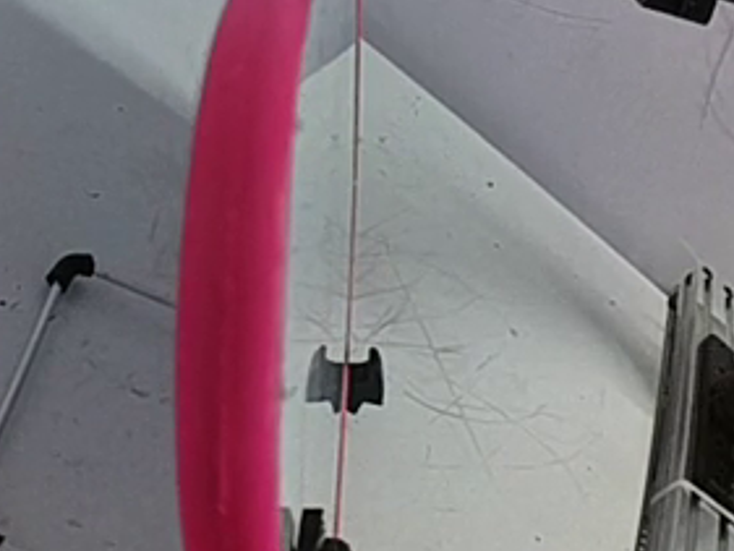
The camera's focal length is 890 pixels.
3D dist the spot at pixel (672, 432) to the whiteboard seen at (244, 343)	616 mm
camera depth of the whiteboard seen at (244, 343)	57 mm
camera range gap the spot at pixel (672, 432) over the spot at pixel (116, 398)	244 mm
